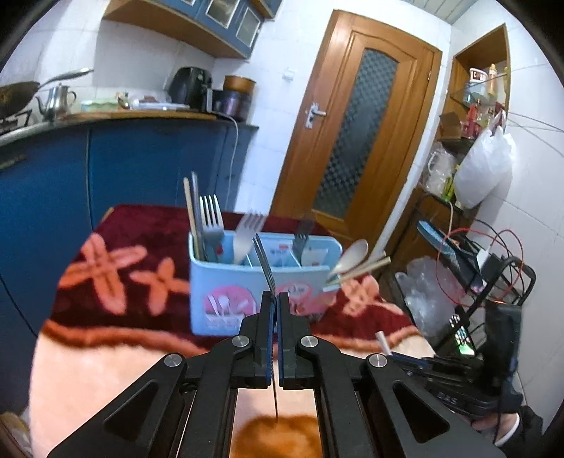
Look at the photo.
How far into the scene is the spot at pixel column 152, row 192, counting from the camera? approx. 0.765 m
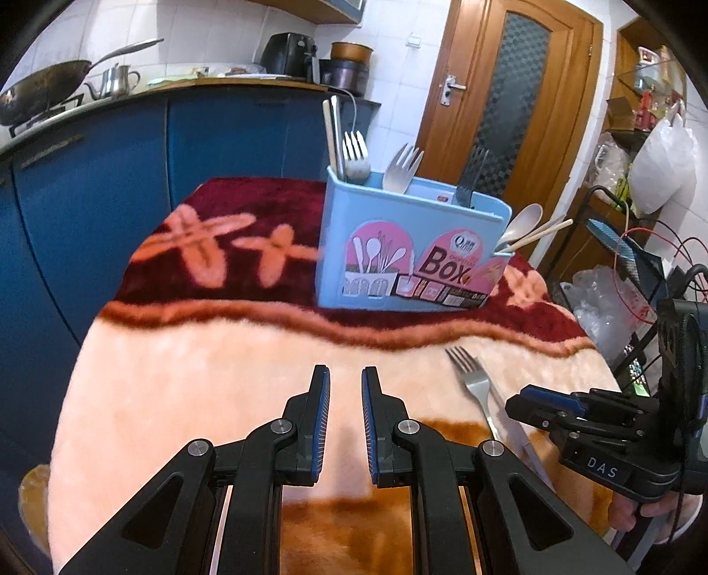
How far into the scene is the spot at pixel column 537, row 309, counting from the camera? approx. 0.294 m
